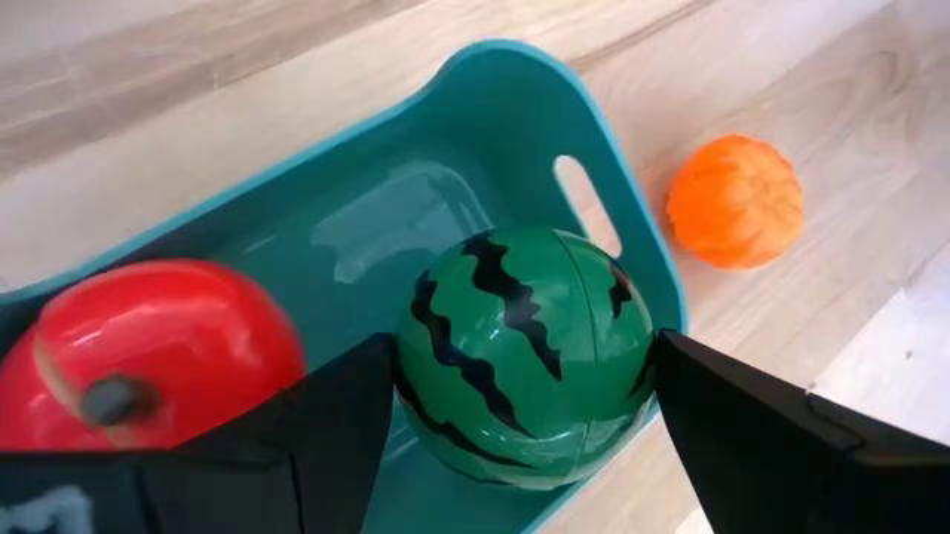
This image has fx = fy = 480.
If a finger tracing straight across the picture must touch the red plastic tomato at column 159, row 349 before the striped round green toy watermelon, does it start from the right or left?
left
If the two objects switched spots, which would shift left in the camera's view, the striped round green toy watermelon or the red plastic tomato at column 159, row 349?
the striped round green toy watermelon
